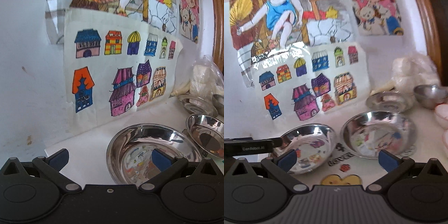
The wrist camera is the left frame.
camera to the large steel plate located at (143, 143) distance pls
approximately 224 mm
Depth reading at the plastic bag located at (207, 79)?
approximately 390 mm
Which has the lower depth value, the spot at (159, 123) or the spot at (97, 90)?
the spot at (97, 90)
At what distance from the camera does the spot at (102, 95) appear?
approximately 253 mm
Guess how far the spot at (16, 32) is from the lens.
approximately 110 mm
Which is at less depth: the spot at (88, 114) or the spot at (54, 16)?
the spot at (54, 16)
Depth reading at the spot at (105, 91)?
approximately 254 mm
